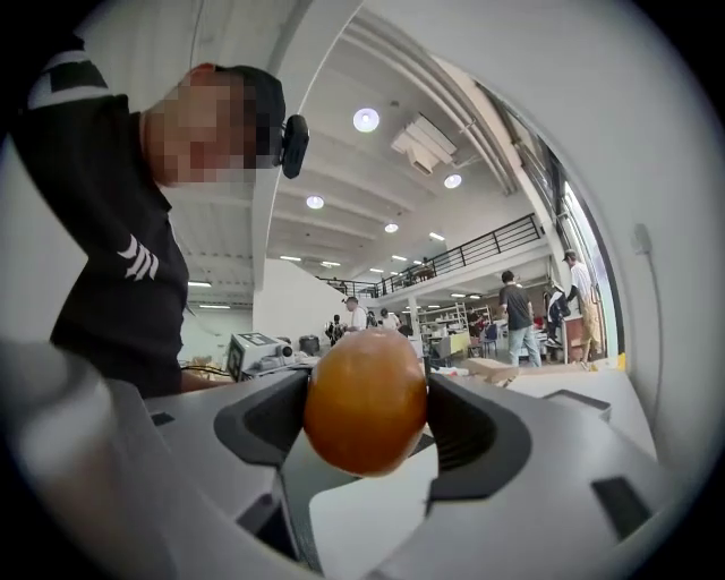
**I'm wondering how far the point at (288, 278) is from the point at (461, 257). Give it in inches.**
Approximately 215.5 inches

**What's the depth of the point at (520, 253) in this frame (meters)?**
Approximately 3.499 meters

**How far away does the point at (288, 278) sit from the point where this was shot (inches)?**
Approximately 185.1 inches

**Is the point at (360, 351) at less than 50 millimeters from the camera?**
No

